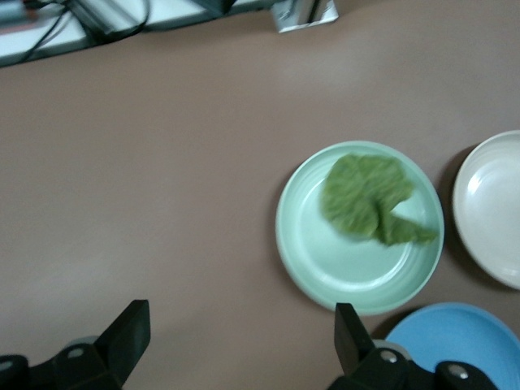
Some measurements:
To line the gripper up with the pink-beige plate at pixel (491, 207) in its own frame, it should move 30.8 cm to the right and 2.9 cm up.
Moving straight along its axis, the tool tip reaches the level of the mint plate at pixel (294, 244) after 20.1 cm.
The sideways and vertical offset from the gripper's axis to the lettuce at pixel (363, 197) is 13.3 cm to the right and 4.4 cm up.
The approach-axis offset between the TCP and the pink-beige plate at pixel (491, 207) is 24.5 cm.
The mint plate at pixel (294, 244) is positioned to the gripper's right.
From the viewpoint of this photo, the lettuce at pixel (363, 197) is 38.3 cm away.
